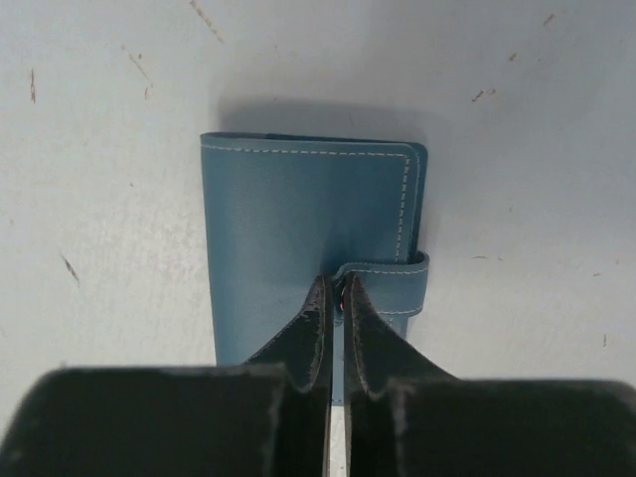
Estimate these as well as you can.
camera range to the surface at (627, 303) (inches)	6.7
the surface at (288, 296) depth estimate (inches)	6.1
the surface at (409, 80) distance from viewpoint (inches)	5.7
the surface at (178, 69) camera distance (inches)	5.9
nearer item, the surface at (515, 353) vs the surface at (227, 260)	surface at (227, 260)
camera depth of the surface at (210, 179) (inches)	5.8
